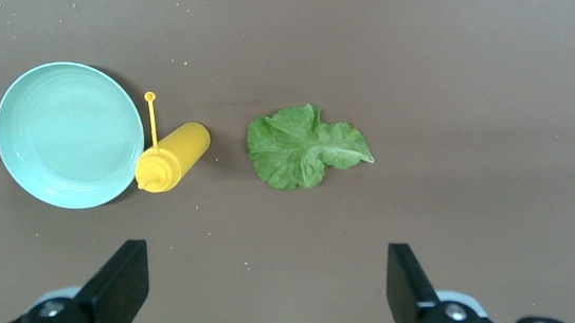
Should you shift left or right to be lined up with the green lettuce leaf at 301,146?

right

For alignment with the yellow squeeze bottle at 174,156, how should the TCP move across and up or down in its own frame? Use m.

0.115 left and 0.025 down

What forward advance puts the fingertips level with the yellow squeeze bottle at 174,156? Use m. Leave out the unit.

0.260

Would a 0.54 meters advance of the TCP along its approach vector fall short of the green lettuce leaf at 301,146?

no

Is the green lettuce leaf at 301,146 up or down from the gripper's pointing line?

down

